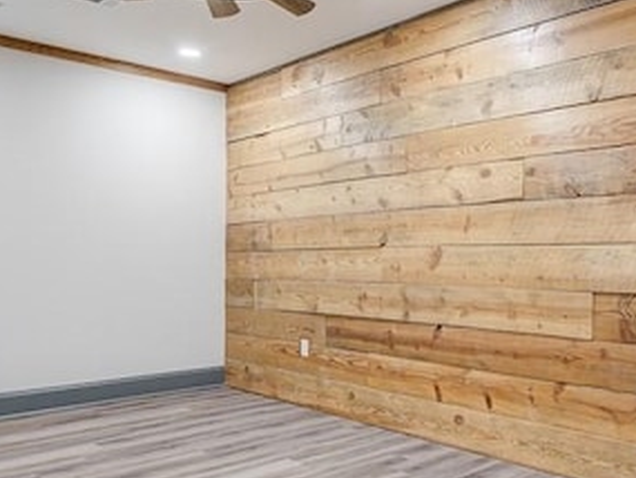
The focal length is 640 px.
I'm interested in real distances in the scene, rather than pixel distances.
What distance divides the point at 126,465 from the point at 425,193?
2.33m

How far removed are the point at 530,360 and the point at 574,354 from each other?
28cm

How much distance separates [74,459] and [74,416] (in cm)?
110

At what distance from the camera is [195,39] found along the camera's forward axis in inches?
187

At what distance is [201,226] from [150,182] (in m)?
0.58

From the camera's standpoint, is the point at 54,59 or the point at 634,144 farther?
the point at 54,59

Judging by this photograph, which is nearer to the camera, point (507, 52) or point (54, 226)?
point (507, 52)

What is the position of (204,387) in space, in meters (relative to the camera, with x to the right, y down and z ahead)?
(-0.96, 1.31, 5.81)

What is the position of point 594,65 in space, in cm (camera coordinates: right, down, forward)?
(140, -87, 309)

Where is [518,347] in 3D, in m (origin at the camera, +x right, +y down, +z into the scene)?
(1.12, 0.60, 3.40)

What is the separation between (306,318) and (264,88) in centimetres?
198

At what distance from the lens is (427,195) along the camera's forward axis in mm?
4015

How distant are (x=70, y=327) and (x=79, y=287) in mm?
311

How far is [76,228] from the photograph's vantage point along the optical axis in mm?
5259

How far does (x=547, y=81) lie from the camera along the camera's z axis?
3.31 metres

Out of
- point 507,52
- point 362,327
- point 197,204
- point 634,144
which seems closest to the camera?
point 634,144

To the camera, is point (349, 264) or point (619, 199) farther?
point (349, 264)

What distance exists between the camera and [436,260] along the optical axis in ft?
12.9

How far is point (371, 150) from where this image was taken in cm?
443

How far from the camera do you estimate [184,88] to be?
578 cm

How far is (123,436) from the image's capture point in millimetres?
4280

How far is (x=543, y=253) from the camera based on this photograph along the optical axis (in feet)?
10.8

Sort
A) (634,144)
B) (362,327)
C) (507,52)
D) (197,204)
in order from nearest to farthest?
(634,144)
(507,52)
(362,327)
(197,204)
